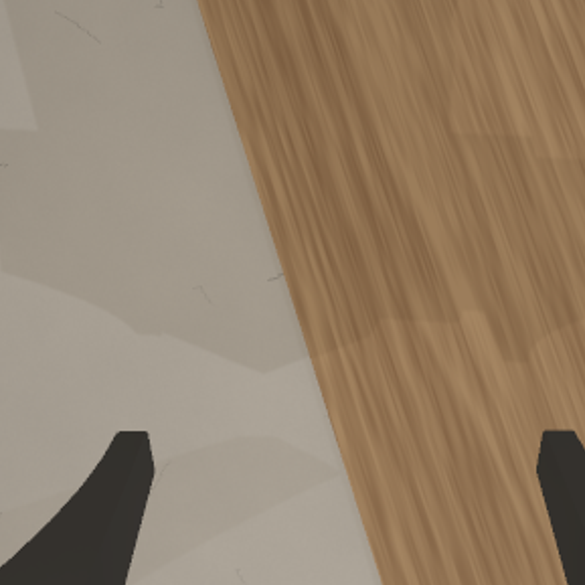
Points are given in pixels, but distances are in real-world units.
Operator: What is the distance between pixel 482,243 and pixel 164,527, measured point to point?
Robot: 92mm
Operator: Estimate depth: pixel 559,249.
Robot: 155mm
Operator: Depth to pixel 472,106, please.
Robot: 160mm
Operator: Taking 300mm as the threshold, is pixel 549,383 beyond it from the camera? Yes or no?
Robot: no
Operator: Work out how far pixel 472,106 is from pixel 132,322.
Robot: 89mm
